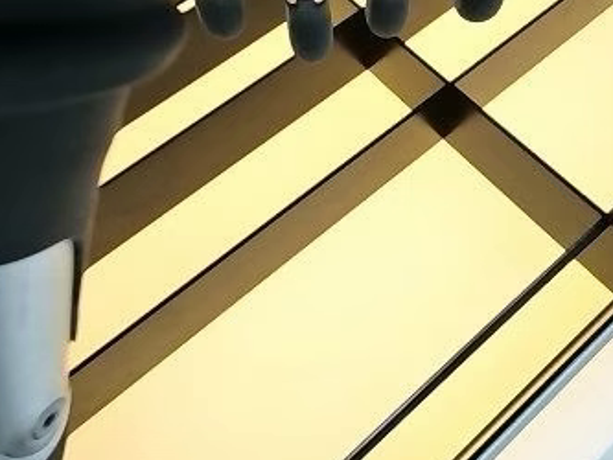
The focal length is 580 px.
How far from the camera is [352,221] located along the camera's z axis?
702mm

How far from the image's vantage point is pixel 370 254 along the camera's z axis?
0.69 metres

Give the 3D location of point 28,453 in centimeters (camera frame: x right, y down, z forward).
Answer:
(-3.4, 2.7, 7.5)

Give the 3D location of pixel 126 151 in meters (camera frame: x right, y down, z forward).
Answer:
(-0.233, -0.101, 0.741)

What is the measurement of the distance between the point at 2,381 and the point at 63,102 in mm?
34

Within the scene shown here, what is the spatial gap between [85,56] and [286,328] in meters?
0.63

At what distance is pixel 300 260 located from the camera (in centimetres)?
69.3

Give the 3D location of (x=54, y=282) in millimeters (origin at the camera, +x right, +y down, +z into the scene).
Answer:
(-30, 6, 69)

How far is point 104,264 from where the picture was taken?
27.63 inches

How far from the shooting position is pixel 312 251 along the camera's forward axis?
27.39 inches

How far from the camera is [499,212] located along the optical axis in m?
0.68

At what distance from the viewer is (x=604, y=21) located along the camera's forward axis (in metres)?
0.72

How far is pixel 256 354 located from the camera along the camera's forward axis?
0.66 metres

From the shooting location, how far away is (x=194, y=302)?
685 mm
